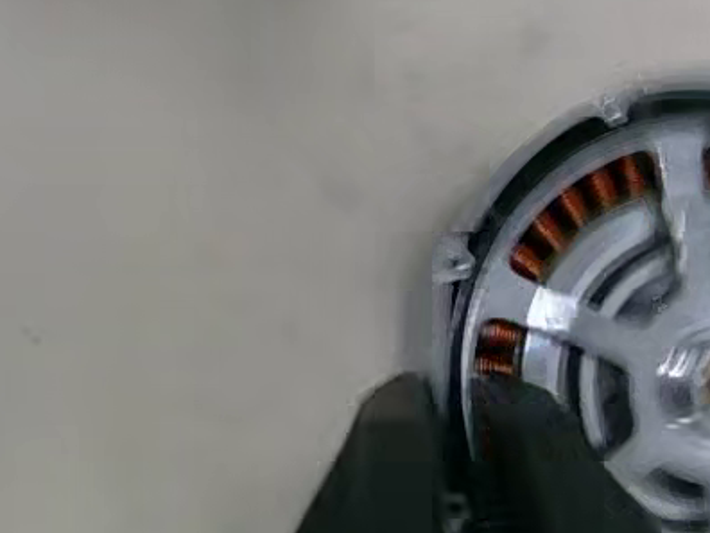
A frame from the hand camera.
What depth would a depth sensor at the camera report for the spoked rotor at pixel <705, 372>? Use a full sentence.
The picture puts the spoked rotor at pixel <705, 372> at a depth of 9.9 cm.

Where along the depth axis is the point at <545, 341>, counting from the camera? Use a full sentence.
The point at <545, 341> has a depth from the camera of 9.9 cm.

For this image, determine the depth of the point at <337, 151>. Use a full sentence.
Measured from the camera, the point at <337, 151> is 12.2 cm away.

How much farther from the camera is the point at <470, 11> than the point at <452, 506>? Use a full sentence.
The front-to-back separation from the point at <452, 506> back to the point at <470, 11> is 4.1 cm.

Checking: how far is the point at <250, 331> from my camera right now? Use a full sentence.
From the look of it, the point at <250, 331> is 11.5 cm from the camera.

